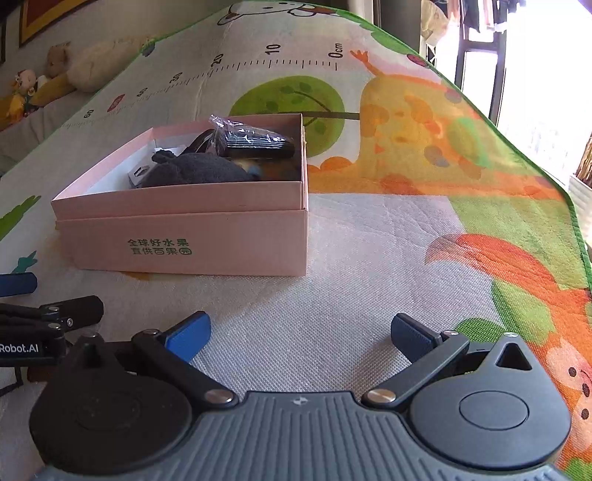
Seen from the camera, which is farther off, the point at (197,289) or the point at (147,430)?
the point at (197,289)
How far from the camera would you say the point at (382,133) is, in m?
about 0.332 m
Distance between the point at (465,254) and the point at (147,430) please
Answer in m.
about 0.240 m
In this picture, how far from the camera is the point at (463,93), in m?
about 0.357 m
